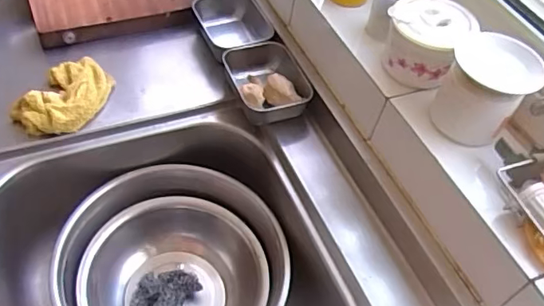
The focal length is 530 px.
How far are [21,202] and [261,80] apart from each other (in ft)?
1.316

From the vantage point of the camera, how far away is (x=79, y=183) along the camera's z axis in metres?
0.789

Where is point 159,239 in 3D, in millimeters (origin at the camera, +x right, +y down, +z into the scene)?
(-175, 135, 822)

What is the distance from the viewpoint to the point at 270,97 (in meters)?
0.783

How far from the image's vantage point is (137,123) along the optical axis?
29.61 inches

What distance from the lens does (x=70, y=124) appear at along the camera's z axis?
703mm

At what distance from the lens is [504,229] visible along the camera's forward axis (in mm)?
551

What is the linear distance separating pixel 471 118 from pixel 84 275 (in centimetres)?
53.7

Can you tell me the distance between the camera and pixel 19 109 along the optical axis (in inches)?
27.90

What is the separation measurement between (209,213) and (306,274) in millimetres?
172

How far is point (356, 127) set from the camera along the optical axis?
0.716m

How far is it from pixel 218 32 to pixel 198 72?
0.111 m

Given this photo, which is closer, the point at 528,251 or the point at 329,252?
the point at 528,251

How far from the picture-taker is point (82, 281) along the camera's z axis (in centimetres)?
72.2

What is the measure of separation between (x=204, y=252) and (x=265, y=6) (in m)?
0.409

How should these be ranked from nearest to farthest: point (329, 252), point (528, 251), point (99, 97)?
point (528, 251), point (329, 252), point (99, 97)

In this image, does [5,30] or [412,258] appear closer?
[412,258]

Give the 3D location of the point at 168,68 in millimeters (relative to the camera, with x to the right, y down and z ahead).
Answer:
(-165, -135, 838)

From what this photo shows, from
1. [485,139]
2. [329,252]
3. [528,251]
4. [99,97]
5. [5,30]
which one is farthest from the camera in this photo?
[5,30]

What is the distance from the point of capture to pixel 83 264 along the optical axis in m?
0.734

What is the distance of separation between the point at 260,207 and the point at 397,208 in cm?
20.9

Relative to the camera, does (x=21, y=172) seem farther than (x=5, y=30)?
No

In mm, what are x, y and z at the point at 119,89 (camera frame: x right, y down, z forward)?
(-230, -95, 784)
